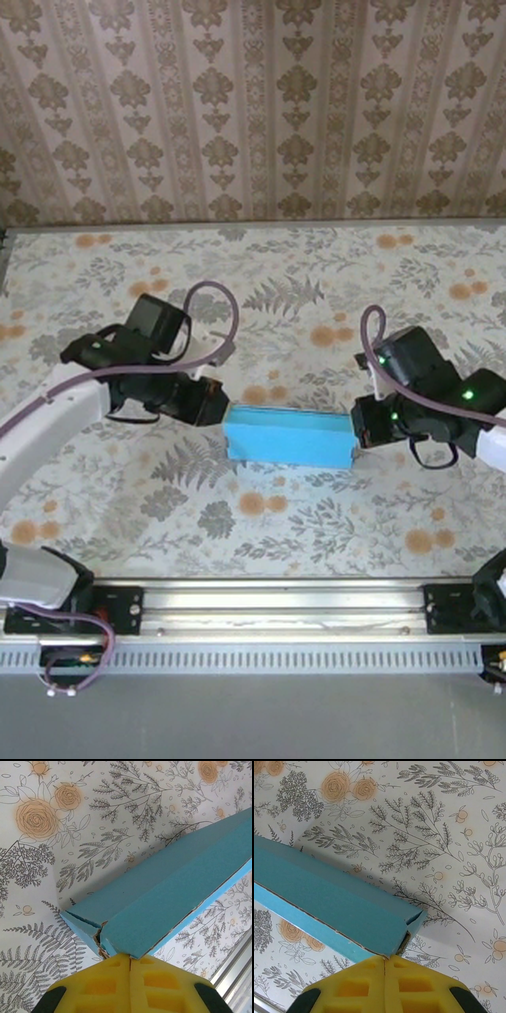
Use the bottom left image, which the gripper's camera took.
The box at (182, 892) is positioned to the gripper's right.
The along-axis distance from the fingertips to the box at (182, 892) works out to 3.6 cm.
